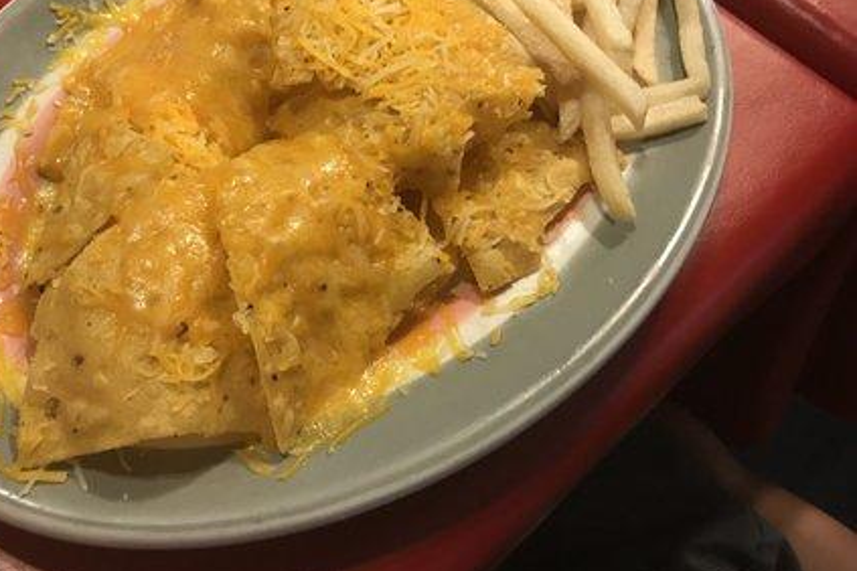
What is the distance between the camera and the food on plate near (321, 150)?
Answer: 51.2 cm
Find the distance between the gray plate near (219, 484) and the camera.
Answer: 48.5 cm
Tell me how far into the scene the tortilla chip near (321, 268) sits, measured from the camera.
Answer: 49.8 cm
What is the depth value of point (132, 306)?
Answer: 48.6 cm
Give the 3D distance separating the tortilla chip near (321, 268) and the gray plate near (219, 484).
Answer: 7.0 cm
